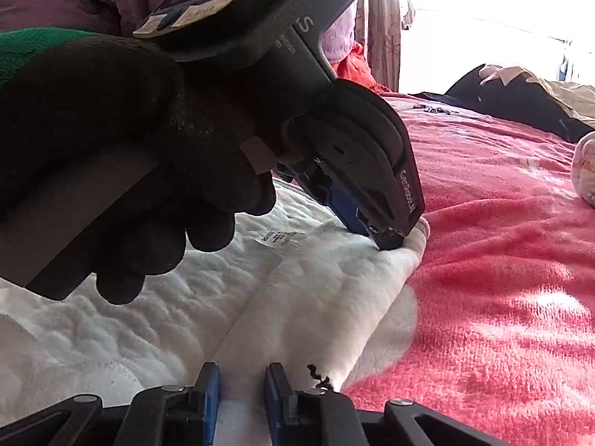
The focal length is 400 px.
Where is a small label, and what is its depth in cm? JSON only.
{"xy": [272, 238], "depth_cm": 22.8}
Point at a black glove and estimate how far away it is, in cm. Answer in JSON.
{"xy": [90, 95], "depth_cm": 10.2}
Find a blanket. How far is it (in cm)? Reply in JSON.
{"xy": [299, 292], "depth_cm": 16.0}
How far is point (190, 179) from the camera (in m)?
0.13
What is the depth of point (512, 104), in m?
0.68
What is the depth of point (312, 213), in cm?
26.0
